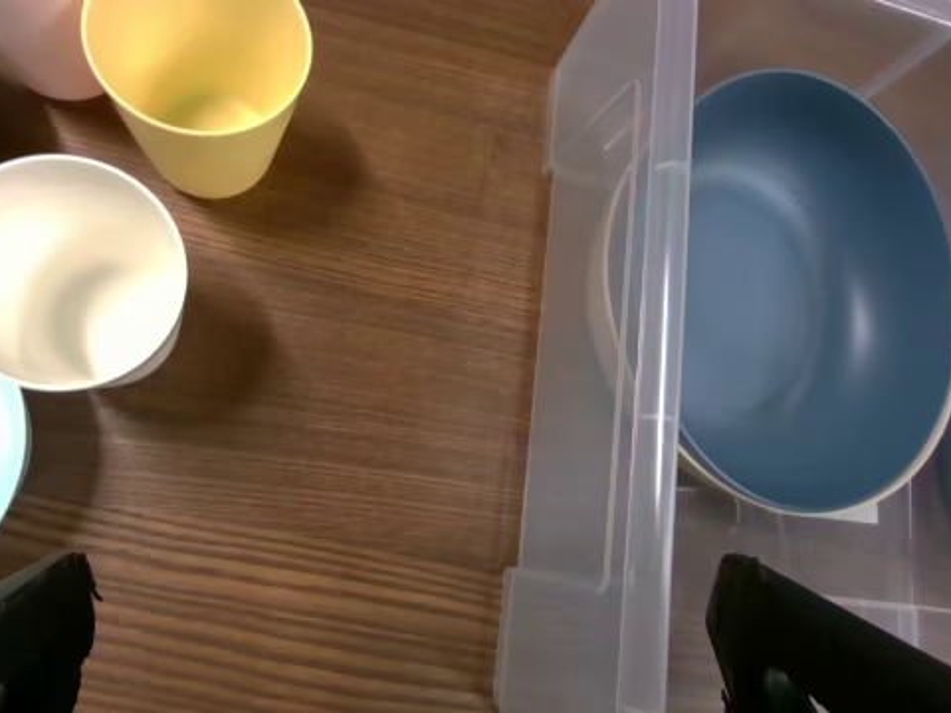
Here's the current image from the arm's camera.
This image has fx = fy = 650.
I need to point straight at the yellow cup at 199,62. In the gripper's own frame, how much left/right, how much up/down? 3.6 inches to the left, 2.6 inches up
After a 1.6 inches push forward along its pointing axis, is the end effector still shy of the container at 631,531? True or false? true
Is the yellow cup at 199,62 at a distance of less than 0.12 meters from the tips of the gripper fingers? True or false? false
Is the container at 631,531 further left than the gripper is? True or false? false
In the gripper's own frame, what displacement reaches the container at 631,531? 2.5 inches to the right, 2.0 inches down, 2.8 inches forward
